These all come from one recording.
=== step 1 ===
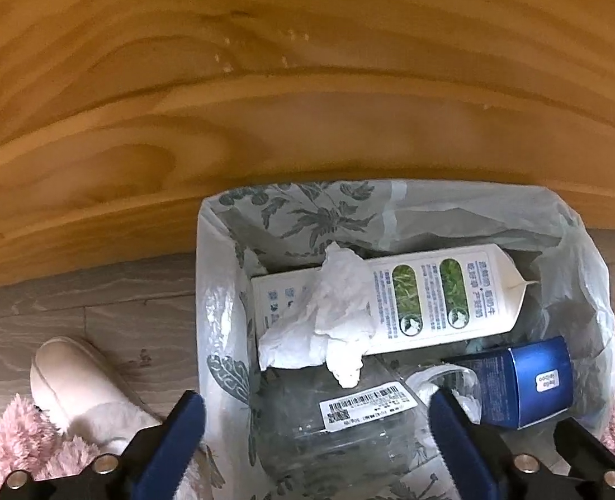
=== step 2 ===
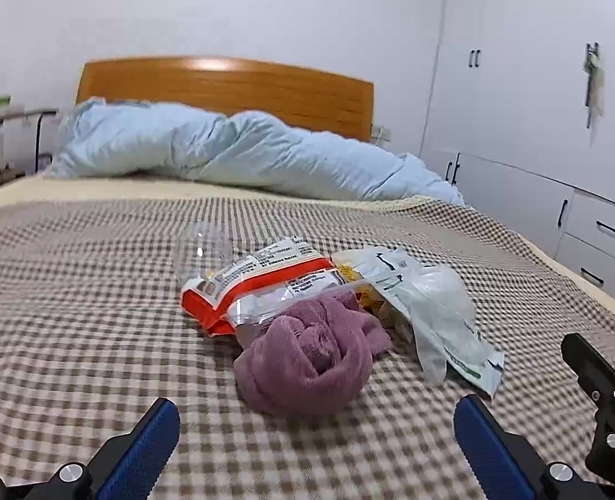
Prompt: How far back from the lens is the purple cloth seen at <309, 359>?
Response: roughly 17.2 cm

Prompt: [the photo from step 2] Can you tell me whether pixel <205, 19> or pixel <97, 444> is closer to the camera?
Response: pixel <97, 444>

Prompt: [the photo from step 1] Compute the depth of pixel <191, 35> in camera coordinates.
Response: roughly 8.6 cm

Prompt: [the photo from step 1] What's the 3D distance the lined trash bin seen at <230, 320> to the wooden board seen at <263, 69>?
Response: roughly 11.7 cm

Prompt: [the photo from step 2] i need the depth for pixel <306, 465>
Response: roughly 15.6 cm

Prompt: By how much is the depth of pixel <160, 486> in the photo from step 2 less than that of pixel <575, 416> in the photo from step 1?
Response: 5.5 cm

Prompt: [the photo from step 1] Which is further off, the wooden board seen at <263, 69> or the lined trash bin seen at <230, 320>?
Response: the lined trash bin

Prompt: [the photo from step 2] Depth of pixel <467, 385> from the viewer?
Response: roughly 24.8 cm

